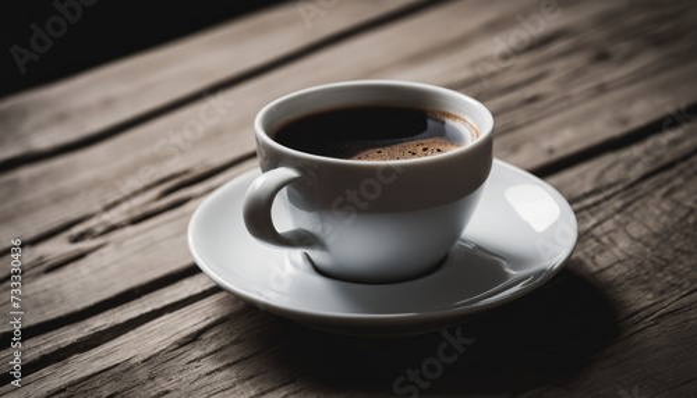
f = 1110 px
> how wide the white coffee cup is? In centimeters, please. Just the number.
8.5
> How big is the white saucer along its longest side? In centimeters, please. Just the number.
13.3
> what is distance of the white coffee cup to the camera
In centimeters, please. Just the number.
37.8
